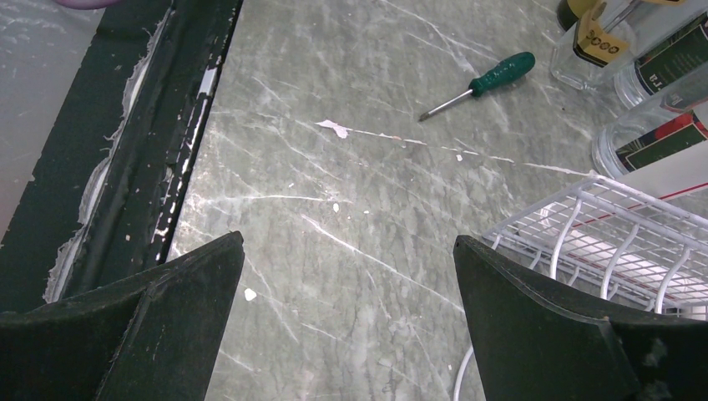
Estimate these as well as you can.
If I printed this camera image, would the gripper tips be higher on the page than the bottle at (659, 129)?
no
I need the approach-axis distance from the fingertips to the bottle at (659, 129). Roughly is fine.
about 7 inches
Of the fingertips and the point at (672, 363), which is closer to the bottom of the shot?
the point at (672, 363)
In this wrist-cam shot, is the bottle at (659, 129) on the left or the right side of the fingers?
right
